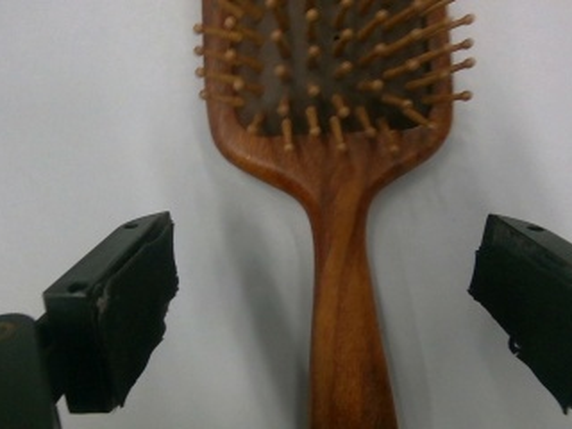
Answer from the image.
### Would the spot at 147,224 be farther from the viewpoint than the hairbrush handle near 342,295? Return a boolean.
False

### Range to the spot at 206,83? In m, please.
0.129m

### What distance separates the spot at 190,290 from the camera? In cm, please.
14.0cm

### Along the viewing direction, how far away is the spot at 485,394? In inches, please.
5.7in

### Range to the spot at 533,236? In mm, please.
81mm

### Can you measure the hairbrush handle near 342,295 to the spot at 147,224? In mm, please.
69mm

